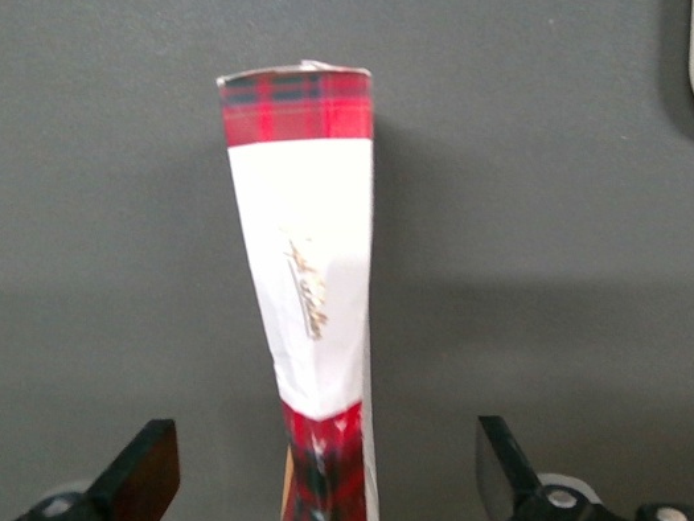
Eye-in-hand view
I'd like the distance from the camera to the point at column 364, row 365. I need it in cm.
14.6 centimeters
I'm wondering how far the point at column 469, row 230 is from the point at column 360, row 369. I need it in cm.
11.9 centimeters
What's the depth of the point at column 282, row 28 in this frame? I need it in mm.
224 millimeters
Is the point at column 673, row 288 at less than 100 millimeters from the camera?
Nope
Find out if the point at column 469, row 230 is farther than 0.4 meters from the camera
Nope
